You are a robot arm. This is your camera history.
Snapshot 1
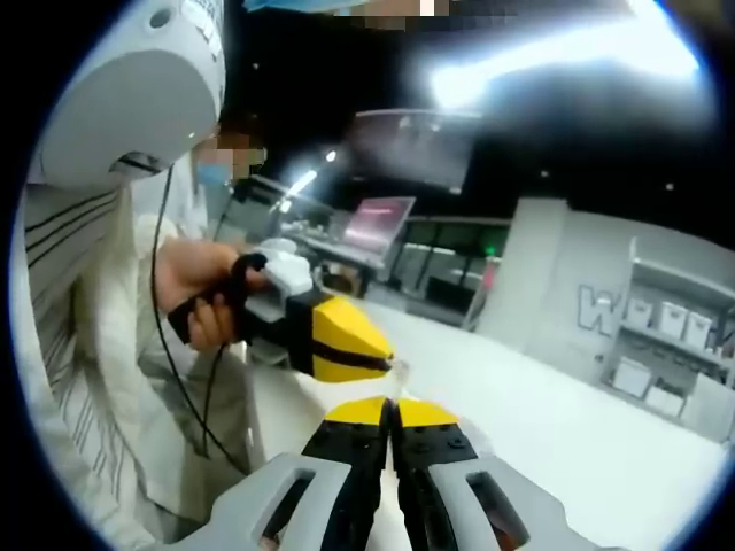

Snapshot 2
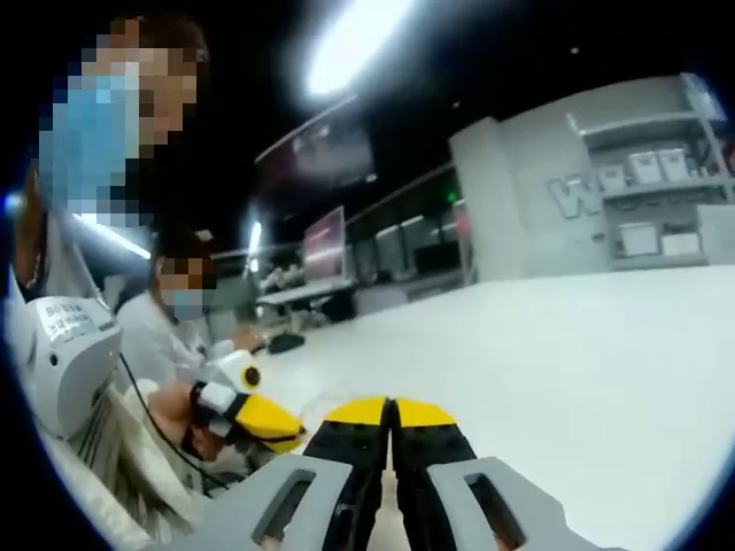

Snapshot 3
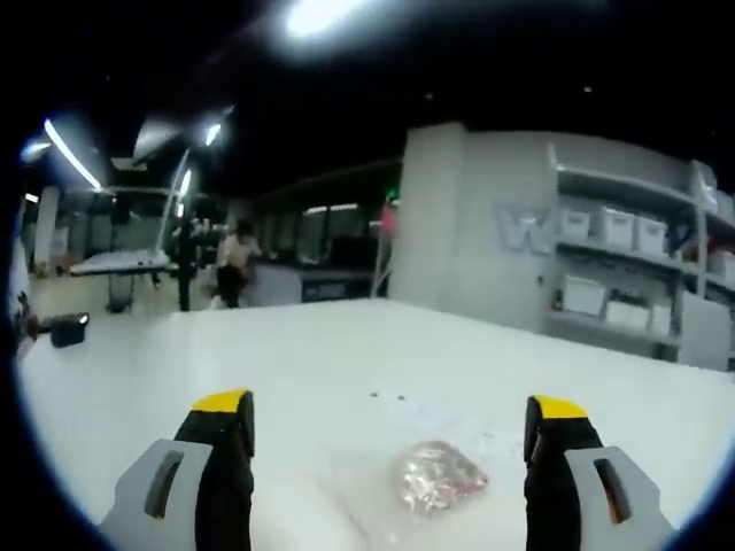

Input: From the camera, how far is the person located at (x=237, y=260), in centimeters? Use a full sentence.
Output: From where the picture was taken, the person located at (x=237, y=260) is about 251.3 cm away.
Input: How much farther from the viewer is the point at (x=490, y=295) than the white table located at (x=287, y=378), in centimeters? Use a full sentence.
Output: Depth-wise, the point at (x=490, y=295) exceeds the white table located at (x=287, y=378) by 205.1 cm.
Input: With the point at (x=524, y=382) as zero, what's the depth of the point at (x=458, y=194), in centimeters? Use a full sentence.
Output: From the viewpoint, the point at (x=458, y=194) is farther than the point at (x=524, y=382) by approximately 215.6 cm.
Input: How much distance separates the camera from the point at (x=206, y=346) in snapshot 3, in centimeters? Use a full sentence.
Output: The estimated depth of the point at (x=206, y=346) in snapshot 3 from the camera is 32.6 cm.
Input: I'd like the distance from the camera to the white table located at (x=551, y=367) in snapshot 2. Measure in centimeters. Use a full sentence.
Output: Judging by eye, the white table located at (x=551, y=367) in snapshot 2 is 23.0 cm from the camera.
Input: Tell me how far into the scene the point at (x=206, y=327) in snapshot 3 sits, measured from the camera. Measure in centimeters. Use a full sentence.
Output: From where the picture was taken, the point at (x=206, y=327) in snapshot 3 is about 40.4 cm away.
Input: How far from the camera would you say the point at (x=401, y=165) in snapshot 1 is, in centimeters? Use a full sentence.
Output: Measured from the camera, the point at (x=401, y=165) in snapshot 1 is 78.9 cm away.
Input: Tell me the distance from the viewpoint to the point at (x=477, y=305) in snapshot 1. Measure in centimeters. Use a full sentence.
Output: The image puts the point at (x=477, y=305) in snapshot 1 at a depth of 301.2 cm.
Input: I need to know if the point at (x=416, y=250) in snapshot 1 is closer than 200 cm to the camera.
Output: No.
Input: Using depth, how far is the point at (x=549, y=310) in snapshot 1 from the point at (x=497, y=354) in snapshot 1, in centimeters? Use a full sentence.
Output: The actual distance between the point at (x=549, y=310) in snapshot 1 and the point at (x=497, y=354) in snapshot 1 is close to 239.6 cm.
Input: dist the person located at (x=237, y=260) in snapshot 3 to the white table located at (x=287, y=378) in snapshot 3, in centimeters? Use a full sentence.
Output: Taking depth into account, the person located at (x=237, y=260) in snapshot 3 and the white table located at (x=287, y=378) in snapshot 3 are 276.0 cm apart.
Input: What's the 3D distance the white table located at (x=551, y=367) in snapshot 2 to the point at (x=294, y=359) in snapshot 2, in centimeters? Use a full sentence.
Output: The actual distance between the white table located at (x=551, y=367) in snapshot 2 and the point at (x=294, y=359) in snapshot 2 is close to 44.6 cm.
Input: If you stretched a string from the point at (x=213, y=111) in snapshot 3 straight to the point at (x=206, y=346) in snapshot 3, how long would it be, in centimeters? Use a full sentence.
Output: Taking depth into account, the point at (x=213, y=111) in snapshot 3 and the point at (x=206, y=346) in snapshot 3 are 45.5 cm apart.
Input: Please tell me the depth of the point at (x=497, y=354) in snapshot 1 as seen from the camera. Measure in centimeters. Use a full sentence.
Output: From where the picture was taken, the point at (x=497, y=354) in snapshot 1 is about 77.3 cm away.
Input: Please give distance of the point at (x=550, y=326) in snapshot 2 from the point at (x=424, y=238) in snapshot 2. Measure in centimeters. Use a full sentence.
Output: The point at (x=550, y=326) in snapshot 2 and the point at (x=424, y=238) in snapshot 2 are 365.8 cm apart.
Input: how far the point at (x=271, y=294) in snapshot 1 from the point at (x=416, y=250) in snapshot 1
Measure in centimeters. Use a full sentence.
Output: In the real scene, the point at (x=271, y=294) in snapshot 1 and the point at (x=416, y=250) in snapshot 1 are separated by 443.9 cm, point to point.
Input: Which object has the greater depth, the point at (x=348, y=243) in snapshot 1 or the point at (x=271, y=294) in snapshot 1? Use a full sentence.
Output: Between the point at (x=348, y=243) in snapshot 1 and the point at (x=271, y=294) in snapshot 1, the object deeper in the scene is the point at (x=348, y=243) in snapshot 1.
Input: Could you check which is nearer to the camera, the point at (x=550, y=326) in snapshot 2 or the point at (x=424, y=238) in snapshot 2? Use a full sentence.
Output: Weighing the point at (x=550, y=326) in snapshot 2 against the point at (x=424, y=238) in snapshot 2 for camera distance, the nearer is the point at (x=550, y=326) in snapshot 2.
